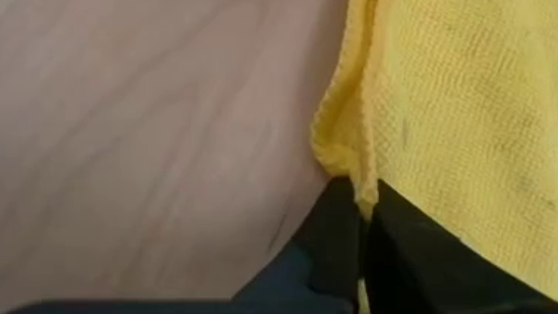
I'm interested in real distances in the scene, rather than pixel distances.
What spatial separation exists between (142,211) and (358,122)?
5.0cm

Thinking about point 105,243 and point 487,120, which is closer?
point 105,243

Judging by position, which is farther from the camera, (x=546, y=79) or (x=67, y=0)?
(x=546, y=79)

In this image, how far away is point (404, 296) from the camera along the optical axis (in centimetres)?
6.1

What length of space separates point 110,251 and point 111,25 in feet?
0.143

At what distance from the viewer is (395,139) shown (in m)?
0.113

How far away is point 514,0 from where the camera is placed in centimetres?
13.8

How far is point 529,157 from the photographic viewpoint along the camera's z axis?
131mm

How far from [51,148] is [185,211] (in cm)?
2.7

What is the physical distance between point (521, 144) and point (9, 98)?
124 mm

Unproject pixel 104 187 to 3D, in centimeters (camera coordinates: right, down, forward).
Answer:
(-3.3, 0.6, 9.2)

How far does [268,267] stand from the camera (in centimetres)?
6.9

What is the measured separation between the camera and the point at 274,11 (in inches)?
4.32

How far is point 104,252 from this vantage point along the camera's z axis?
91 millimetres

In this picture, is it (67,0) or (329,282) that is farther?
(67,0)

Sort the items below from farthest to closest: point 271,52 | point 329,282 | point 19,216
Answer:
point 271,52, point 19,216, point 329,282

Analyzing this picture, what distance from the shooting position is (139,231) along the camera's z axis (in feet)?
0.309

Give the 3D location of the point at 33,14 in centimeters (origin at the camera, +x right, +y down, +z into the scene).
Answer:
(-4.6, -2.7, 9.0)

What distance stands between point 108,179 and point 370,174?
0.169ft

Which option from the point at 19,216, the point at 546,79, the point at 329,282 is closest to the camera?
the point at 329,282

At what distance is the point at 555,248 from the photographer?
0.132 metres

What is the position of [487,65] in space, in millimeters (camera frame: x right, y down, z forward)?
(58, -25, 130)
